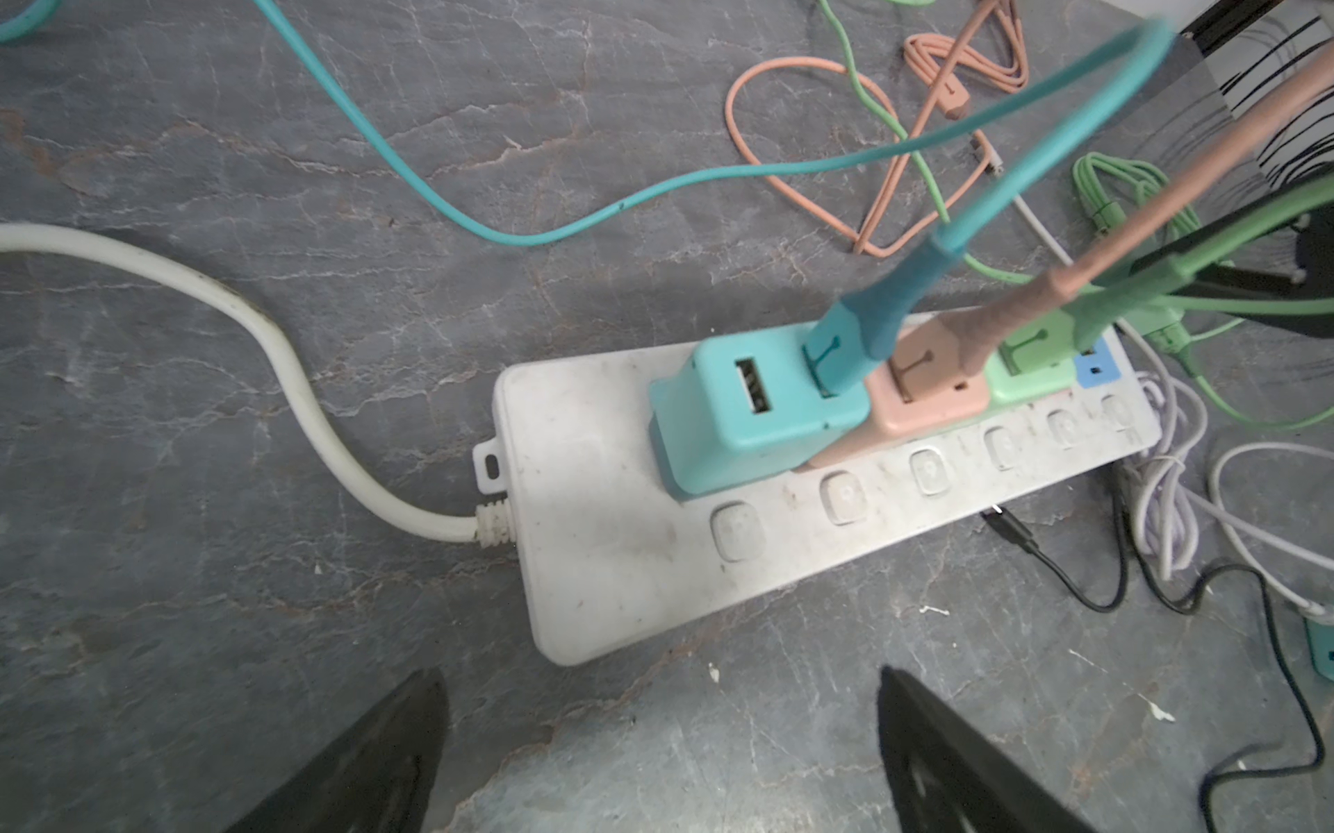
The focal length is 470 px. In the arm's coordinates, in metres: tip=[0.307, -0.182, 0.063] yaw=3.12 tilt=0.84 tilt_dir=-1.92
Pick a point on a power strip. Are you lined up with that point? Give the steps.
Power strip: pixel (599, 564)
Spot straight below the gripper: (623, 661)
Offset right in the image ≈ -0.007 m
Offset up in the image ≈ 0.023 m
Image right, in the arm's axes = (cos(yaw), sin(yaw)) = (cos(3.12), sin(3.12)) = (-1.000, 0.022)
Image up, in the arm's axes = (-sin(yaw), cos(yaw)) = (-0.022, -1.000)
Move = offset right · image right + offset up · image up = -0.007 · (-1.000, 0.022) + 0.023 · (-0.022, -1.000) = (0.006, -0.023) m
New position = tip + move = (0.307, -0.182) + (0.006, -0.023) = (0.313, -0.205) m
Distance to move = √(0.006² + (-0.023)²) = 0.024 m
Lined up (within 0.02 m)? 0.024 ≥ 0.02, so no
